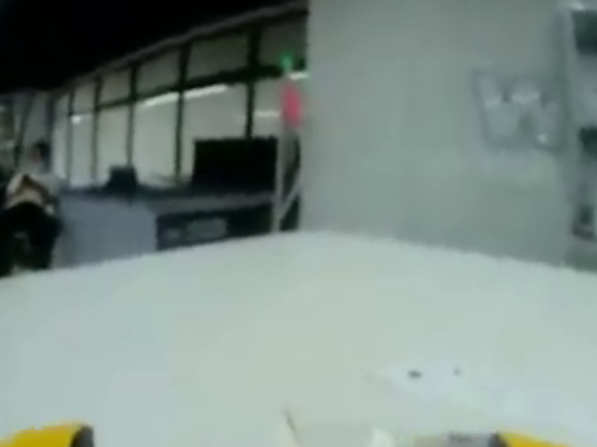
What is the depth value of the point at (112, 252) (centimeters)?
219.6 cm

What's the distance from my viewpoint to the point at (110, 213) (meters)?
2.161 m

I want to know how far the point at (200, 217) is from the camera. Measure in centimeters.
223.9 cm

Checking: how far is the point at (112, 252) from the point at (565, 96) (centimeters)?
289.0 cm

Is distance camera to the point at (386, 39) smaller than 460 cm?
yes

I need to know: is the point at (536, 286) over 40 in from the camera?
no

